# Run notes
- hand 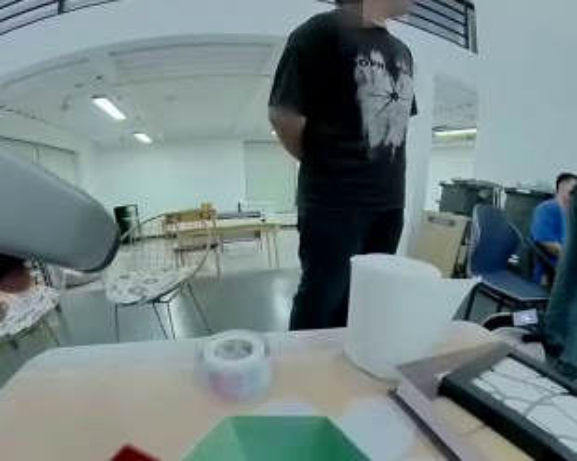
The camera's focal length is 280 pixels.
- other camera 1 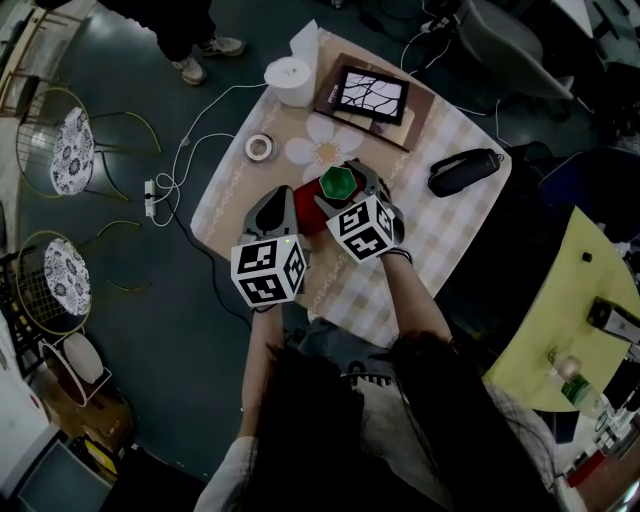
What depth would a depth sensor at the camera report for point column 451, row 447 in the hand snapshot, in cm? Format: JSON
{"value_cm": 13.6}
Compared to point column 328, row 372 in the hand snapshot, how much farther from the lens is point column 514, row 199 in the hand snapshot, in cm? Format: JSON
{"value_cm": 187.4}
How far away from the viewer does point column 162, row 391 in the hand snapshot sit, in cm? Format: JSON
{"value_cm": 21.0}
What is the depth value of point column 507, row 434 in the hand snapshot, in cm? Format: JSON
{"value_cm": 12.0}
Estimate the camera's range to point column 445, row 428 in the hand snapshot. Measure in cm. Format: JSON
{"value_cm": 14.5}
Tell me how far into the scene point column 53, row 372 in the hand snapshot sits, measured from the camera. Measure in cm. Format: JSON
{"value_cm": 22.7}
